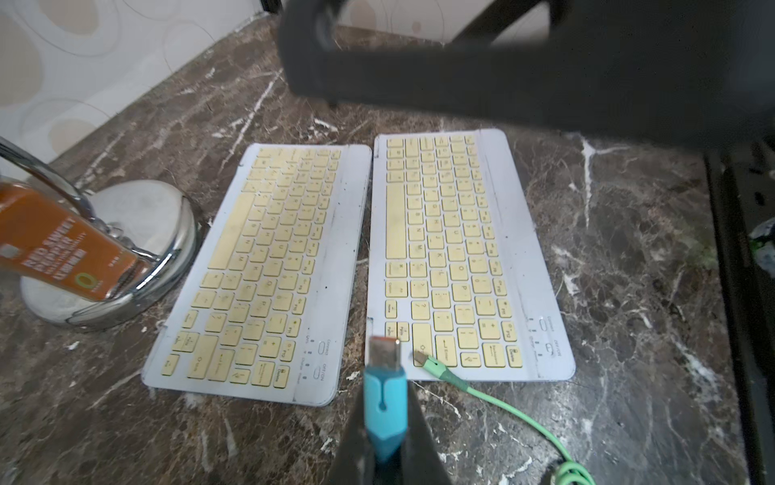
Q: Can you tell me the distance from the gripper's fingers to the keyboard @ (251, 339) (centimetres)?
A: 15.7 cm
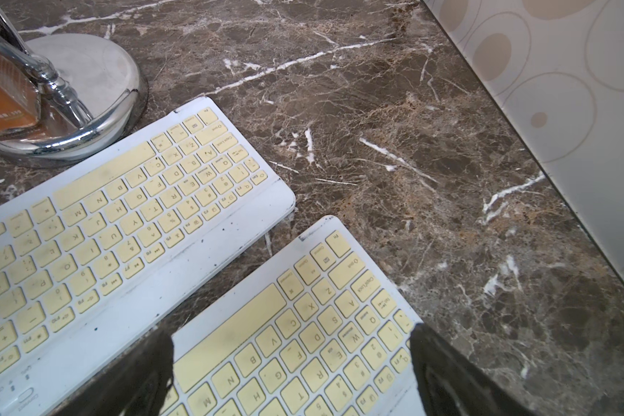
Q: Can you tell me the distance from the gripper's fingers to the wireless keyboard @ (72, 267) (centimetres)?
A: 18.0 cm
